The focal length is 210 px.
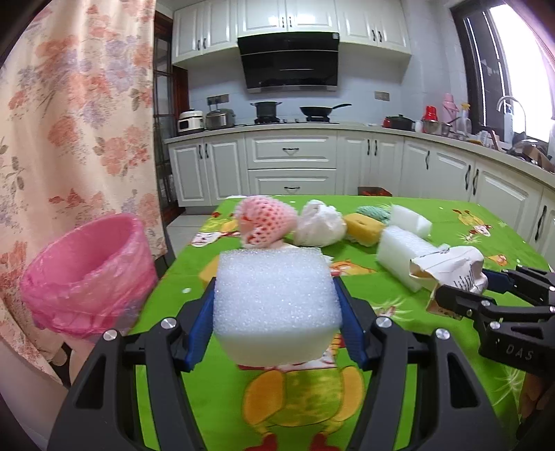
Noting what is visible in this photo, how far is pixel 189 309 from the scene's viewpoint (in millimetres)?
83

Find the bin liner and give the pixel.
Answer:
(87, 278)

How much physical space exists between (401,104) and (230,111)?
71.26 inches

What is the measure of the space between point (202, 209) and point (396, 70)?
2.55 meters

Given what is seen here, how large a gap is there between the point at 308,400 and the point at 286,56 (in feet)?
7.16

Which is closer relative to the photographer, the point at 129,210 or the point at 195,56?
the point at 129,210

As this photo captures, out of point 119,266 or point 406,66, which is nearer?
point 119,266

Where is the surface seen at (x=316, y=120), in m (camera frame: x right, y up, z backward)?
(0.353, 0.954, -1.704)

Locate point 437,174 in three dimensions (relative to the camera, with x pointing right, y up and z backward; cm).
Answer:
(99.6, 33.4, -101.8)

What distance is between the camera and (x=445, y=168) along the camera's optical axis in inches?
36.41

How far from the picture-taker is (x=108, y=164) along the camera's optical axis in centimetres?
42.0

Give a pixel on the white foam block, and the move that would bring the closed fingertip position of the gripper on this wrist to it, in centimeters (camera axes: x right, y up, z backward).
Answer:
(276, 302), offset (0.0, 0.1, 3.6)

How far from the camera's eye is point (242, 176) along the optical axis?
1782 millimetres

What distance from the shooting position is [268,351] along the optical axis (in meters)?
0.09

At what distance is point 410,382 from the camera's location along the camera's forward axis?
0.12m

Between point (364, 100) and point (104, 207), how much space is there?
230.5 cm

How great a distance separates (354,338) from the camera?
7.4 cm

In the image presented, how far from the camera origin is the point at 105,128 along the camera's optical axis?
0.38 metres

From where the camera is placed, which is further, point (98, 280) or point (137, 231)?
point (137, 231)
